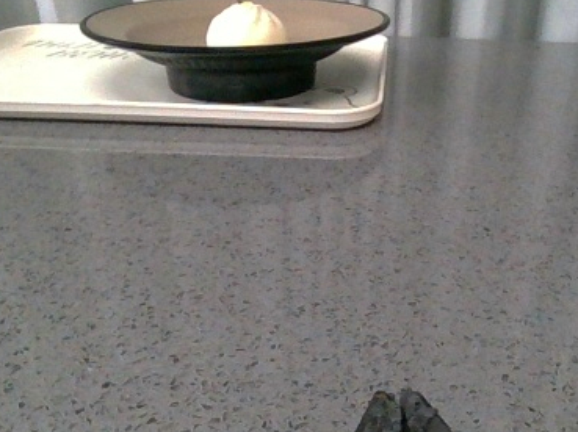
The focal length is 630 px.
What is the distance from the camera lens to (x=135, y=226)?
11.48 inches

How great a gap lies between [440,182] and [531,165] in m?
0.061

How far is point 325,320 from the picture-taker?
219 millimetres

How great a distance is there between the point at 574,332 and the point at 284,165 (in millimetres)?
193

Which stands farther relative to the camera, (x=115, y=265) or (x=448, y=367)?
(x=115, y=265)

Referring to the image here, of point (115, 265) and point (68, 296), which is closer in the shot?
point (68, 296)

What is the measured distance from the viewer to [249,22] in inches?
17.32

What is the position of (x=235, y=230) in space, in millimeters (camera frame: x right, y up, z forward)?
(-24, -7, 285)

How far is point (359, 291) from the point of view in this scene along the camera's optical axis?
235 millimetres

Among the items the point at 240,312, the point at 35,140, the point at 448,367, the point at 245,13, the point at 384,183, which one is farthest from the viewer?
the point at 245,13

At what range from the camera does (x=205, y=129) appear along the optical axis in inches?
16.37

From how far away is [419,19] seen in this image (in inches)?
27.40

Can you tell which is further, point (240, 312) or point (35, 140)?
point (35, 140)

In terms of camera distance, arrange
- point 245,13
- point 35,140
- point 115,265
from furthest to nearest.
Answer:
1. point 245,13
2. point 35,140
3. point 115,265

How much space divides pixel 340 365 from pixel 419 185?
0.155m

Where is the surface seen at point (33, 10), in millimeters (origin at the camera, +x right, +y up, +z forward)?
(-307, 247, 794)

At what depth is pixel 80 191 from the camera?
12.97 inches

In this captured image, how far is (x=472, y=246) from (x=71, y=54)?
1.549 feet

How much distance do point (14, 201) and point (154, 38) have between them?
218mm

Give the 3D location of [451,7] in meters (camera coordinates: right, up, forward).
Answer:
(0.182, 0.233, 0.705)

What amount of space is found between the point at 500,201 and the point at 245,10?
0.773 ft

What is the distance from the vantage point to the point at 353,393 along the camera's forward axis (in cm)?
18.4

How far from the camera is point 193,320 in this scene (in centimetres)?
22.2
